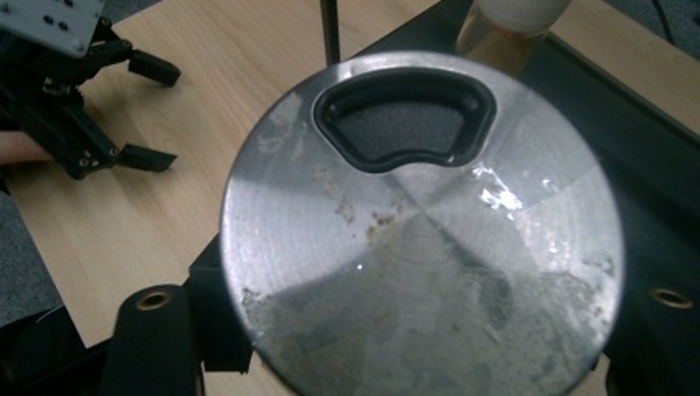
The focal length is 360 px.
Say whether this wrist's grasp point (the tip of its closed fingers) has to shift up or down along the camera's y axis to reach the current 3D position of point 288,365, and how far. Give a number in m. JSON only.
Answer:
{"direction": "down", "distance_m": 0.022}

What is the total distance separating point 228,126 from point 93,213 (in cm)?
13.8

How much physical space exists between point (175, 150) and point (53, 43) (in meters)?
0.121

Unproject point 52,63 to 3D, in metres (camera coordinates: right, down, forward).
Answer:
(-0.206, -0.093, 0.247)

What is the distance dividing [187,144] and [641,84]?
1.499 ft

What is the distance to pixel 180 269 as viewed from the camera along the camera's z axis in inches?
11.36

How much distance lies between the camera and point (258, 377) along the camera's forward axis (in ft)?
0.842

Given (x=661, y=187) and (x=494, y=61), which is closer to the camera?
(x=494, y=61)

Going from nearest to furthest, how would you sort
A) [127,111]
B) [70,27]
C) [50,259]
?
[70,27], [50,259], [127,111]

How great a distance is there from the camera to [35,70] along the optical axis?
25.0 cm

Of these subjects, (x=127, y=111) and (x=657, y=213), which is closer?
(x=657, y=213)

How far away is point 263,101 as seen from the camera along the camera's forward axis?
0.354m

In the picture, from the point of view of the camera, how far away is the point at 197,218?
306 mm

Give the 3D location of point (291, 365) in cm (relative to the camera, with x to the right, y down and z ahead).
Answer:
(-1.0, 2.8, 6.1)

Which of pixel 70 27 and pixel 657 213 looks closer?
pixel 70 27

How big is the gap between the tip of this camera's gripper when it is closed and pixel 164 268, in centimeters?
24.2

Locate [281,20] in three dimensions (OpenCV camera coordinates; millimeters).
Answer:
(-75, -197, 397)

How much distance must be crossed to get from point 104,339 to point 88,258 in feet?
0.224

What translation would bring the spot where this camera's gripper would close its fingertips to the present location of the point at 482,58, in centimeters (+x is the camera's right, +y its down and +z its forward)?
(9.0, -11.0, 15.4)

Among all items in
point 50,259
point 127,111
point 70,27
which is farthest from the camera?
point 127,111

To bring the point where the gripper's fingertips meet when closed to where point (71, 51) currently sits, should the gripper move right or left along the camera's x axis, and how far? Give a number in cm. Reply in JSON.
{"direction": "left", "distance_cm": 19.2}

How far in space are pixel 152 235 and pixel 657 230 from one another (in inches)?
16.64

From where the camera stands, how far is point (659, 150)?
0.327 meters

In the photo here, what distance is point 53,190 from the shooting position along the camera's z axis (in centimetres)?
31.4

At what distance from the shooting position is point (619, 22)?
1.312ft

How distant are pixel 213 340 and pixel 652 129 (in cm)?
42.0

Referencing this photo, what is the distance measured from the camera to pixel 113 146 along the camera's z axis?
28.1 cm
